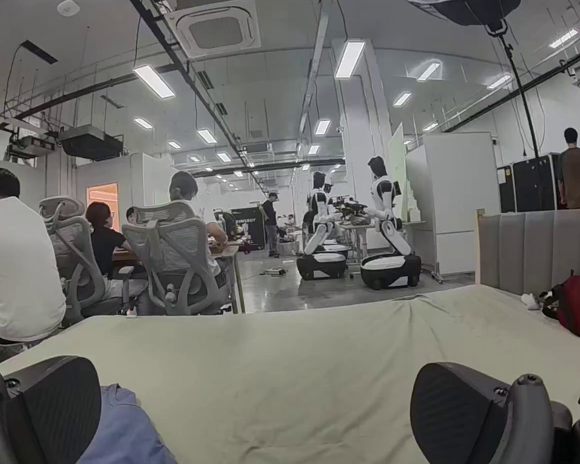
please estimate depth for the surface at (217,11)
2.47 m
So how far is the surface at (311,56) from the surface at (217,11)?
4.36 m
Please report the distance between the lens and the surface at (70,45).
3.92 m
The surface at (218,102) closer than 3 m to the lens?
no
